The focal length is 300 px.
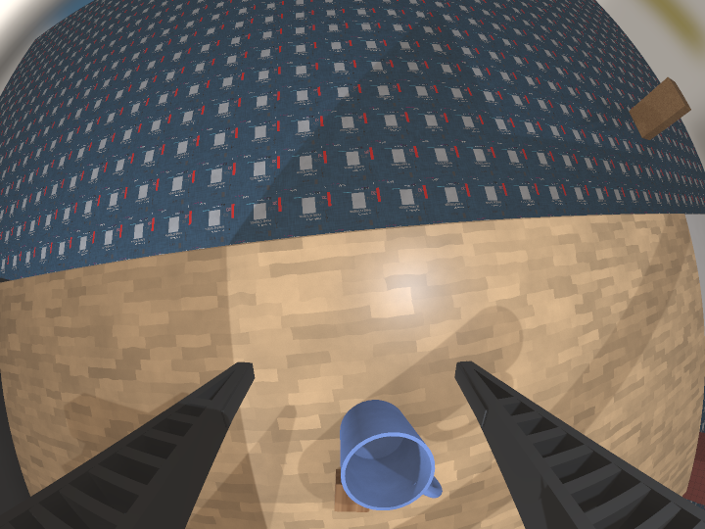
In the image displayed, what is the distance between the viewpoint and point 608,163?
1.471 m

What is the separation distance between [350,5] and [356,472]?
2521mm

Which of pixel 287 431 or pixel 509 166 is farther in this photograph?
pixel 509 166

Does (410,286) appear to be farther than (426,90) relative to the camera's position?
No

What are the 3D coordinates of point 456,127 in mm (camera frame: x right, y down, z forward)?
(554, -725, 1418)

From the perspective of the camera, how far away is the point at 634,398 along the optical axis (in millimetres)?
291

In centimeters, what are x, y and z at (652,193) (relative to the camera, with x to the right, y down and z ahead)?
(235.7, -55.8, 146.7)

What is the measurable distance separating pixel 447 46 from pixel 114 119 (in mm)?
2268

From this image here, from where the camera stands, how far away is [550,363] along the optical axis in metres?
0.299

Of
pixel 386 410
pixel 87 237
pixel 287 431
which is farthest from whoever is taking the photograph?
pixel 87 237

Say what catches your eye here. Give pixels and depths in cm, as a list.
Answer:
- mug (384, 459): 26.2 cm

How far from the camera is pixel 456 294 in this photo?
1.023ft

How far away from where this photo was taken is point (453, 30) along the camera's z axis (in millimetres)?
1623

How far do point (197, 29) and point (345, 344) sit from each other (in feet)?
8.213

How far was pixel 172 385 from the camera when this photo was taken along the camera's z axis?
27.6 centimetres

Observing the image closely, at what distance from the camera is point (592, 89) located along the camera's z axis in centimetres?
163.7

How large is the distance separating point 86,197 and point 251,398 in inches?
72.35

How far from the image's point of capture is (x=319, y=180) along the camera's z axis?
4.312 feet
